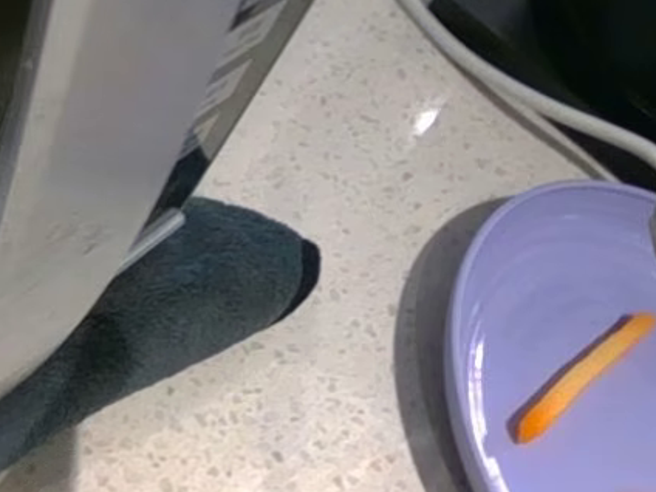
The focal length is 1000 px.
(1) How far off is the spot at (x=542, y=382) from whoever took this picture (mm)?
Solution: approx. 369 mm
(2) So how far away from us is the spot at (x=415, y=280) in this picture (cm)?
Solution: approx. 38 cm
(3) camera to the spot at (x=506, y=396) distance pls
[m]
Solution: approx. 0.36 m
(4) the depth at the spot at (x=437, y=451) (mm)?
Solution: approx. 345 mm
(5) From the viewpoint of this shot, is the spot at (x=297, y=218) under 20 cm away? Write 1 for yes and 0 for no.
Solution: 0
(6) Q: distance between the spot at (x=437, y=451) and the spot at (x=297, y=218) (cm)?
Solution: approx. 9 cm
